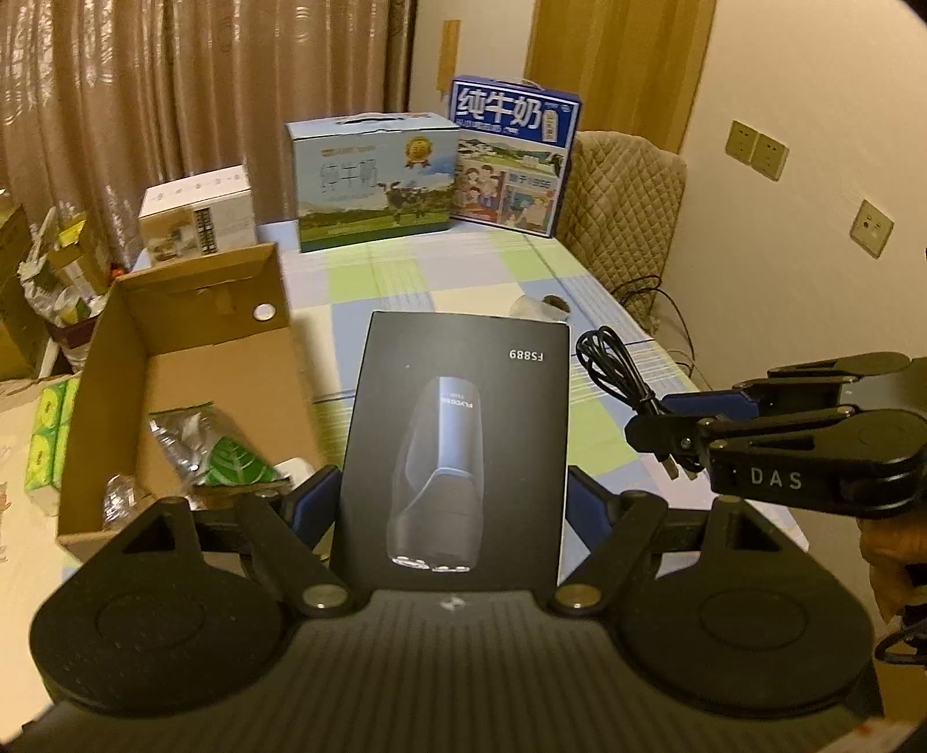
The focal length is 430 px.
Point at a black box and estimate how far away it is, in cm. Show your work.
Pixel: (455, 482)
Endpoints: (346, 451), (565, 461)
Size in pixels = sqrt((565 - 346)^2 + (461 - 451)^2) = 219 px
Physical size ≈ 7.5 cm
Depth = focal length * physical size / size in pixels = 430 * 7.5 / 219 = 14.7 cm
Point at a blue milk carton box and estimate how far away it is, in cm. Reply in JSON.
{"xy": [516, 129], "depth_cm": 67.1}
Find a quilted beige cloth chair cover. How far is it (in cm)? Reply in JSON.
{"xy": [623, 194], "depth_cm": 90.8}
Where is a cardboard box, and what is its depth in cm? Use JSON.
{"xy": [194, 215], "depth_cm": 53.4}
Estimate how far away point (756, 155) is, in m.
0.73
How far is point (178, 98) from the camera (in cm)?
101.4
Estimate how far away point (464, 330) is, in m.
0.16
